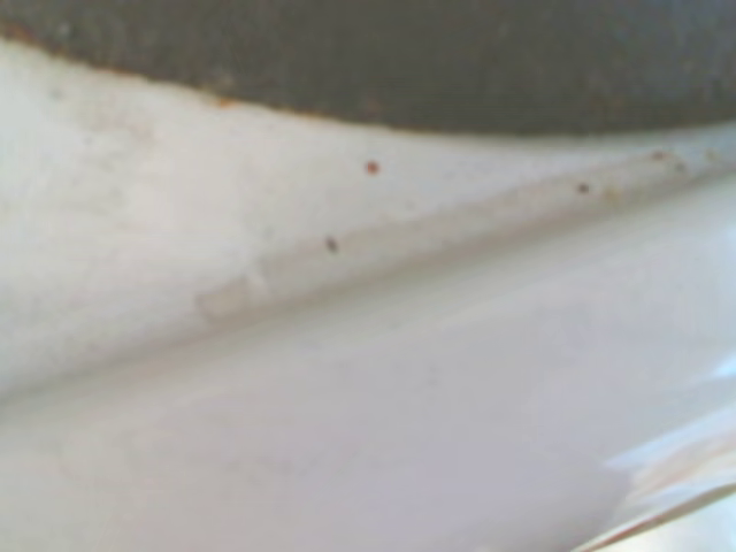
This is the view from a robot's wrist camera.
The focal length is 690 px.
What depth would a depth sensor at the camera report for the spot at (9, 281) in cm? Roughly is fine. 6
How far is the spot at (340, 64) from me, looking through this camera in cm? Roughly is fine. 6
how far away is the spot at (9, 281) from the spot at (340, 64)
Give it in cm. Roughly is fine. 3
